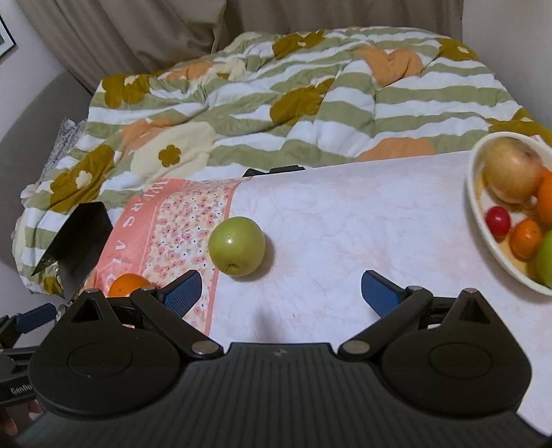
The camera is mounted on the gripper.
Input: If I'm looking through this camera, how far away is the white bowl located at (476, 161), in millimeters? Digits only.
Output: 210
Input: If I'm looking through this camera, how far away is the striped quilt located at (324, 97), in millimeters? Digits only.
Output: 597
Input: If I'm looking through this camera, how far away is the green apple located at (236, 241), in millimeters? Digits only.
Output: 219
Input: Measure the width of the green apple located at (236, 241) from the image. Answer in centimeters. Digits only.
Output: 5.2
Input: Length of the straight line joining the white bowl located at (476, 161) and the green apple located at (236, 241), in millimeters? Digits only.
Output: 257
